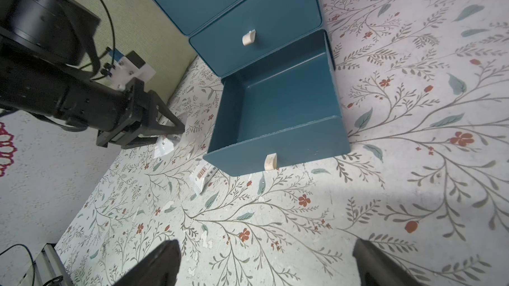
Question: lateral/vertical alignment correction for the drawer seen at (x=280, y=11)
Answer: 16 millimetres right and 124 millimetres up should do it.

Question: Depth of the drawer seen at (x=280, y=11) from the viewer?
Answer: 242 millimetres.

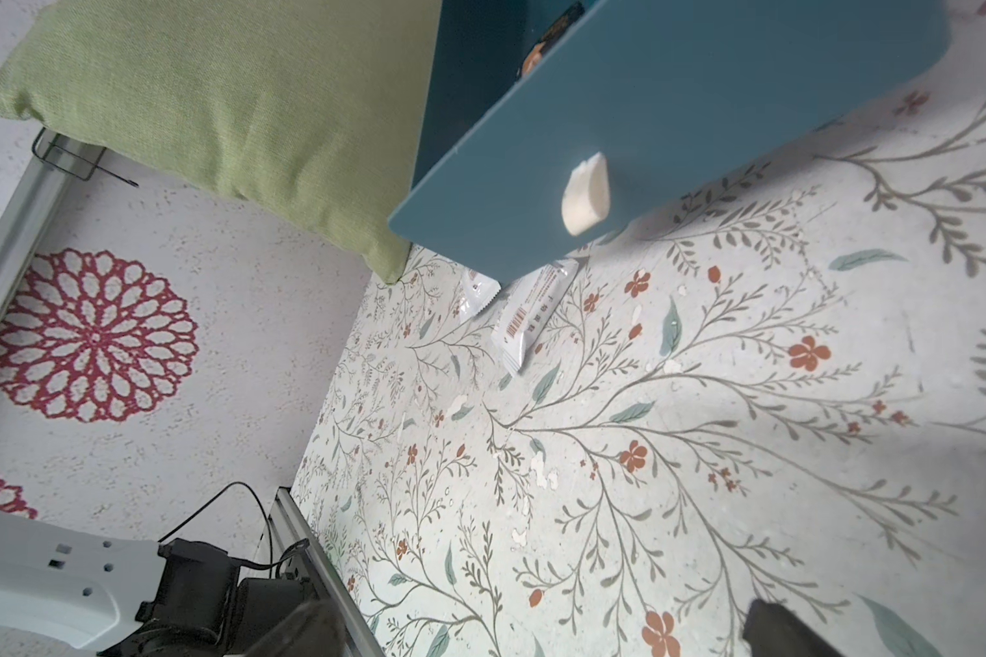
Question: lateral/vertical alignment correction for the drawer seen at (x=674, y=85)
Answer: 36 millimetres right and 103 millimetres up should do it.

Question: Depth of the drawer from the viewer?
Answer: 123 millimetres.

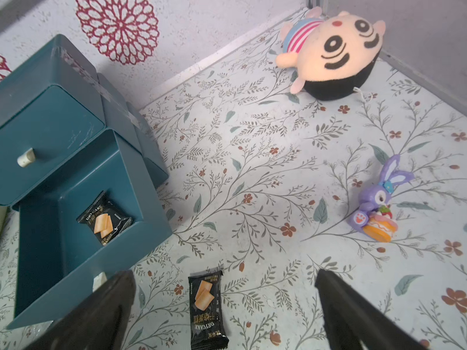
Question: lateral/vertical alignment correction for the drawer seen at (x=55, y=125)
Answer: 216 millimetres left and 26 millimetres up should do it.

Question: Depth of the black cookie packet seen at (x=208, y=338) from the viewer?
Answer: 239 millimetres.

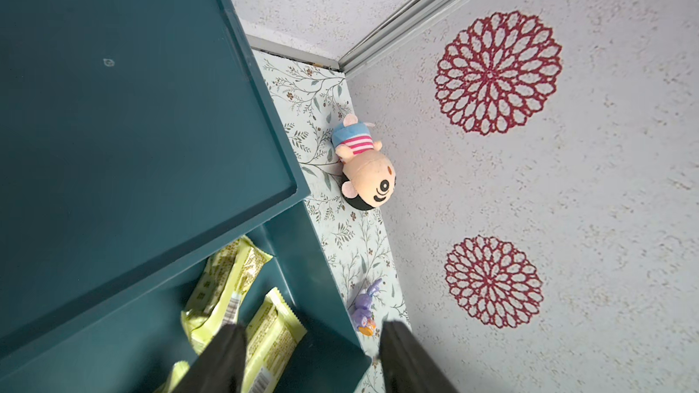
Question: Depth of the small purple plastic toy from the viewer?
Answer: 492 millimetres.

